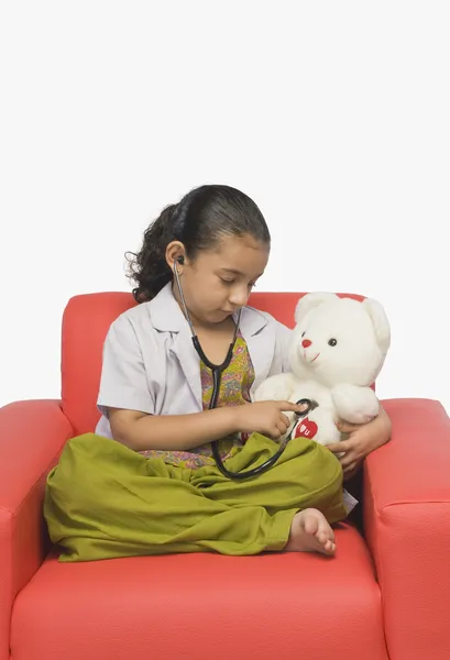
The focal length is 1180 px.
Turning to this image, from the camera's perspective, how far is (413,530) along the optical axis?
7.17ft

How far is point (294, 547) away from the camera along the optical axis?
2361 mm

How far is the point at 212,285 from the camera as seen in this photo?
8.58 feet

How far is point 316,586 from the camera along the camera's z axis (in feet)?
7.23

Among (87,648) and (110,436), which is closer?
(87,648)

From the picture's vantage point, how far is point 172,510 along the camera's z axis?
7.71 feet

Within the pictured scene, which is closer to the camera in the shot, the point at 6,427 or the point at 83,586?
the point at 83,586

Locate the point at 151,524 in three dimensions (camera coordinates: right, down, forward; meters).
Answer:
(-0.15, 0.39, 2.35)

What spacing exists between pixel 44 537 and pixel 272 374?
2.30ft

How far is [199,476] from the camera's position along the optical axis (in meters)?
2.53

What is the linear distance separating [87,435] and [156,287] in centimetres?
55

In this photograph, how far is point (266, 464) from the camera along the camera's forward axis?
2.46m

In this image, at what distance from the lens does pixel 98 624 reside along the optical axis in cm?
220

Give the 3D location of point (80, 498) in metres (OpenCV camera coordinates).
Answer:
(-0.29, 0.34, 2.38)

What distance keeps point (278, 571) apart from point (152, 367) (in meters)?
0.63

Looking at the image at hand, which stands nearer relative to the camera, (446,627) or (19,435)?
(446,627)

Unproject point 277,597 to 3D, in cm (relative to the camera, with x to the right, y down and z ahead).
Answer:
(10, 50, 219)

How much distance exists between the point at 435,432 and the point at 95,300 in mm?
909

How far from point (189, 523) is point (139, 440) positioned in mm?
288

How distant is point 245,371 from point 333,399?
26 centimetres

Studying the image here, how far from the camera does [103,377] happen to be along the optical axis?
267 cm
